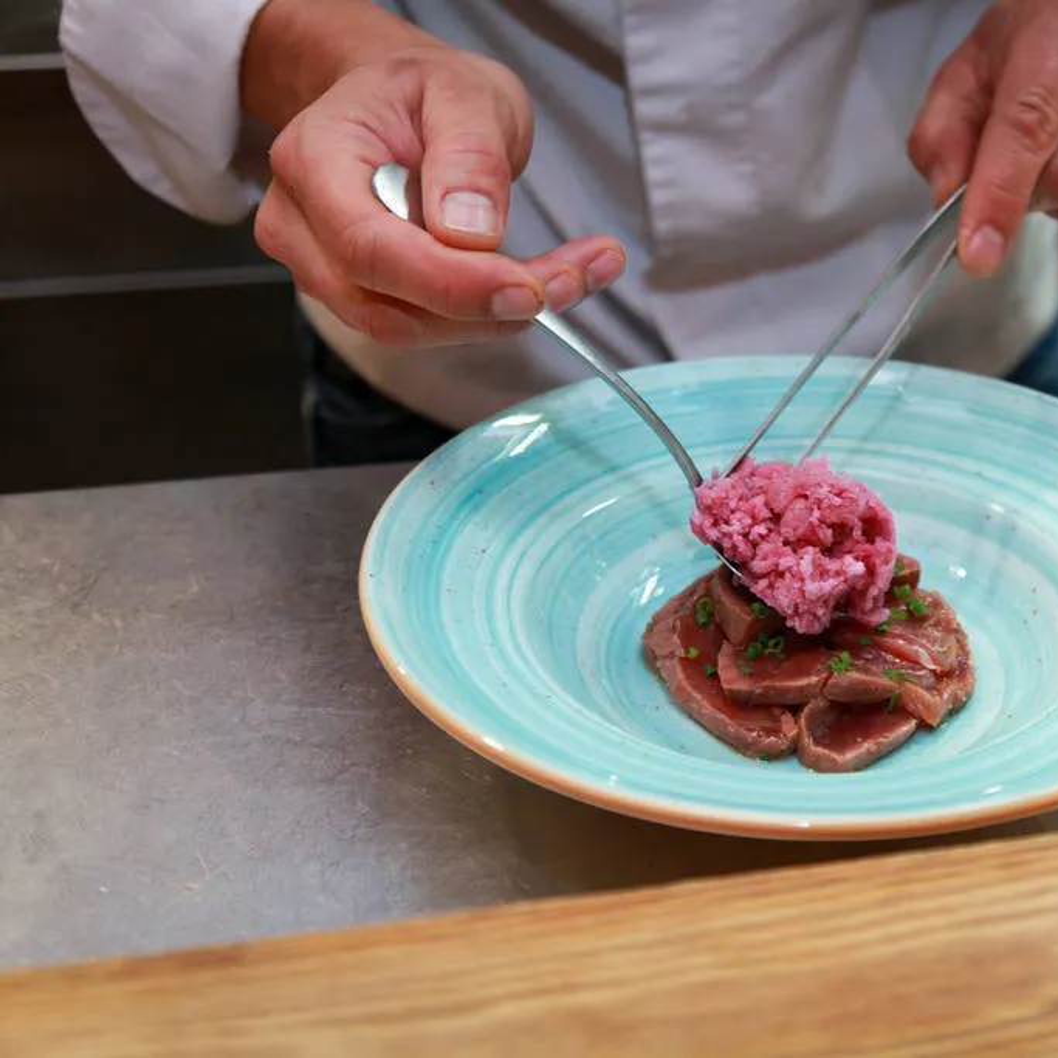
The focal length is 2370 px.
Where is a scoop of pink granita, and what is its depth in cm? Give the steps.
Location: (801, 539)
Endpoints: (704, 484), (886, 587)
Apparent size = √((886 − 704)² + (587 − 484)²) = 209 px
Actual size ≈ 6.6 cm
Depth = focal length × actual size / apparent size = 2370 × 6.6 / 209 = 74.8 cm
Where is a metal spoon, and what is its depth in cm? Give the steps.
Location: (411, 208)
Endpoints: (380, 168), (741, 573)
Apparent size = √((741 − 380)² + (573 − 168)²) = 543 px
Actual size ≈ 17.0 cm
Depth = focal length × actual size / apparent size = 2370 × 17.0 / 543 = 74.2 cm
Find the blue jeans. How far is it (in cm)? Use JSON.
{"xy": [415, 437], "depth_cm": 96.2}
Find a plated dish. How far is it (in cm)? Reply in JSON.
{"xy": [964, 499], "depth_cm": 81.4}
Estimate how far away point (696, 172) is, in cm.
88.1
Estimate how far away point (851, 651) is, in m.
0.75
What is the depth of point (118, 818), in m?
0.69
